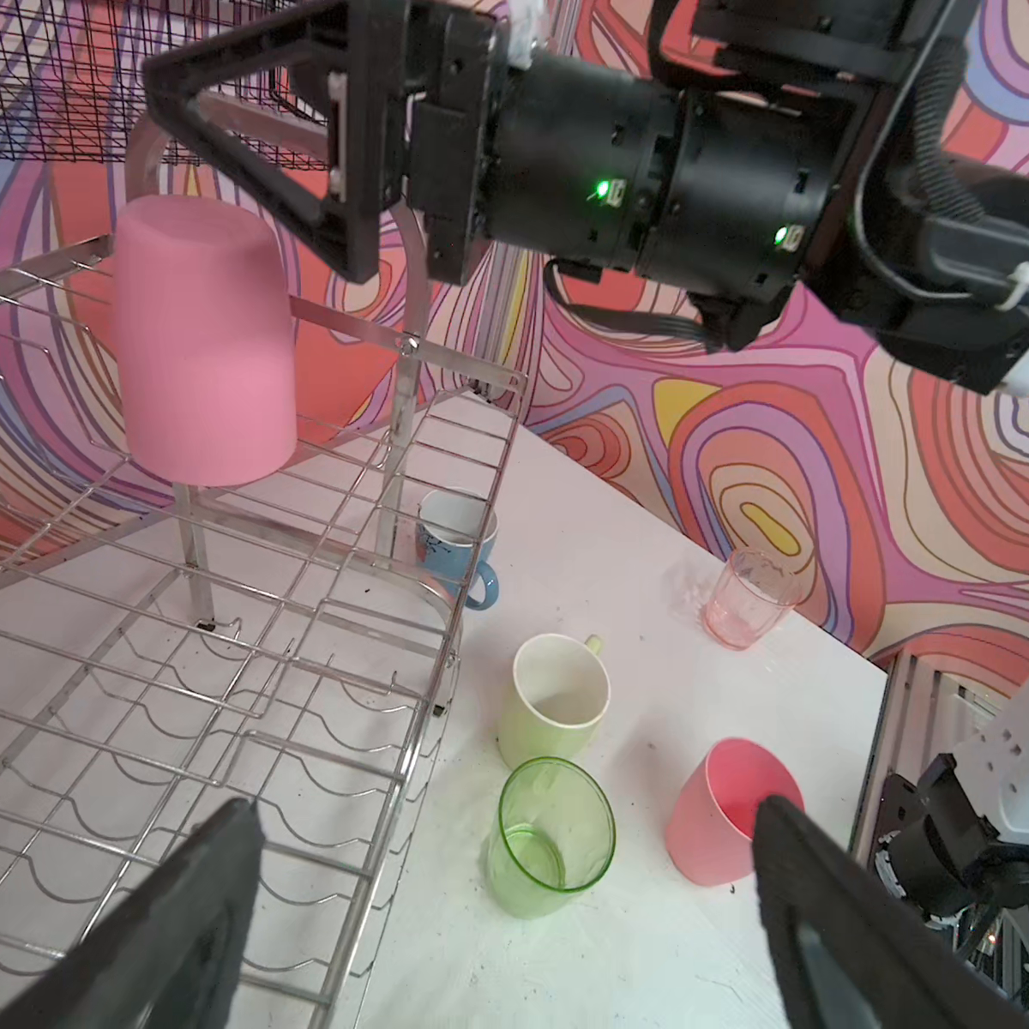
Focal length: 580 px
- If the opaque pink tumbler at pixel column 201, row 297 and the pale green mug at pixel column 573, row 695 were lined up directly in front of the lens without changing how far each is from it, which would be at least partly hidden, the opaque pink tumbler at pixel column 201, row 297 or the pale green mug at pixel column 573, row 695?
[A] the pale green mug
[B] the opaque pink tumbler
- A
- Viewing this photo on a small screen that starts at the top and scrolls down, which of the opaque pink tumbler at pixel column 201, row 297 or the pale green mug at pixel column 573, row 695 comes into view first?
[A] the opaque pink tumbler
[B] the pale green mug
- A
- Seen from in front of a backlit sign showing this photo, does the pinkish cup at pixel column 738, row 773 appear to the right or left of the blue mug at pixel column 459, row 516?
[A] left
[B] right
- B
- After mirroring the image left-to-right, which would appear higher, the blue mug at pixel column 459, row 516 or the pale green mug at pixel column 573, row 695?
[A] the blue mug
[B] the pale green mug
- A
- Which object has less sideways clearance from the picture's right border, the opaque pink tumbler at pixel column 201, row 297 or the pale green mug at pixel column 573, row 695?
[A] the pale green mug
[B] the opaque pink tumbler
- A
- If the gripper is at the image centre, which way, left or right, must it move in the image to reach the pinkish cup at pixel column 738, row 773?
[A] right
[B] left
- A
